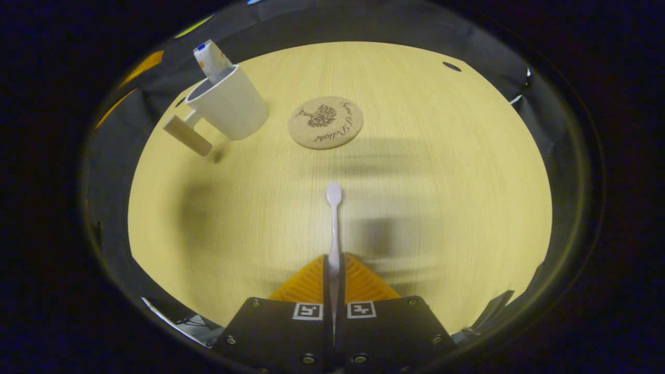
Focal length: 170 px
depth of the light wooden desk seen at (441, 171) -> About 16.5 cm.
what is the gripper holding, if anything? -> a white toothbrush
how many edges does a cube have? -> twelve edges
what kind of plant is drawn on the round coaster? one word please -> tree
distance from the light wooden desk seen at (441, 171) to the white toothbrush seen at (334, 218)? -> About 13.9 cm.
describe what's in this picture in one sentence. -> a wide-angle wrist camera view of a light wooden table with a white mug holding a tube, a round coaster, and a gripper with a white toothbrush between its fingers.
